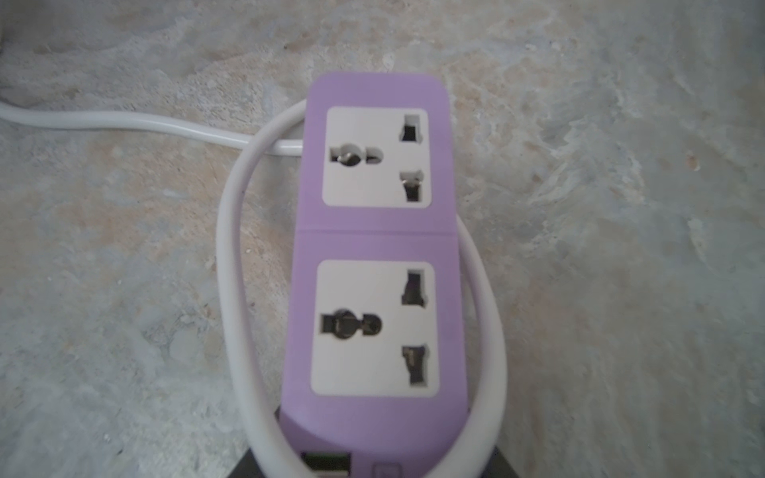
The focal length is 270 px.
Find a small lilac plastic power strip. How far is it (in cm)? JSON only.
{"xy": [391, 435], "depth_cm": 6.5}
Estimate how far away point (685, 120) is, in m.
0.153
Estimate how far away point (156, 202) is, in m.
0.127
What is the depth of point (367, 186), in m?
0.083
